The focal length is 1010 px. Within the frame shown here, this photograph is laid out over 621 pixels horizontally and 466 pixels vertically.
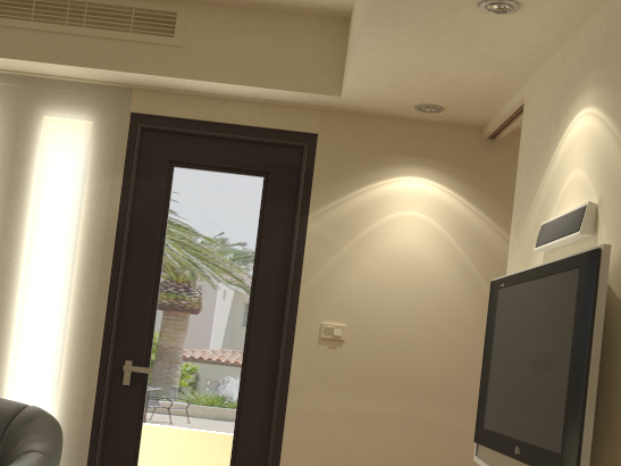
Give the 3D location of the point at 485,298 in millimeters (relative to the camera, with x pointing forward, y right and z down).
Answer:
(5390, 926, 349)

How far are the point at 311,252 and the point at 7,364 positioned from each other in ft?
5.63

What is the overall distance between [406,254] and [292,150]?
2.71 feet

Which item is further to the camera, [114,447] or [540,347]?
[114,447]

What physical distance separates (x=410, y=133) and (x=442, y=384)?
135cm

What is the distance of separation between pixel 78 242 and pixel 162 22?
4.08 feet

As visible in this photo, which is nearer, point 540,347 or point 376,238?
point 540,347

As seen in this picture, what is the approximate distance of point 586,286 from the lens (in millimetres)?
2974

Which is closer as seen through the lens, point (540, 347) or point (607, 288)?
point (607, 288)

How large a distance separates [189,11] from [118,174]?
3.02 ft

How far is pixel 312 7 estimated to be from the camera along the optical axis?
5098 millimetres

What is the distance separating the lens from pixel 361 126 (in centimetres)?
547

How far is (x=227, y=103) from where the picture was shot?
5.43 m

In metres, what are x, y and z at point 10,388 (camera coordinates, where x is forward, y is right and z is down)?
(5.19, -1.58, 0.81)

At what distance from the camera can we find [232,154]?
17.8 feet

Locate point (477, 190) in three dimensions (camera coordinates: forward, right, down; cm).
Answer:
(545, 89, -22)

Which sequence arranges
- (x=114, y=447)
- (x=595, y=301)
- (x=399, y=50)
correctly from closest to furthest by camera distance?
(x=595, y=301), (x=399, y=50), (x=114, y=447)

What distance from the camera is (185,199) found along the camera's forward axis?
17.8 ft

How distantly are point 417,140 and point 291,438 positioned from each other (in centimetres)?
172

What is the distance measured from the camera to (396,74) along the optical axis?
4683 millimetres

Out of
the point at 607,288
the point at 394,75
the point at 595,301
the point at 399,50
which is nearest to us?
the point at 595,301

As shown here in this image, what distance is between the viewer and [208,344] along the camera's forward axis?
17.5 feet

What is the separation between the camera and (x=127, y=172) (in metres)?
5.38
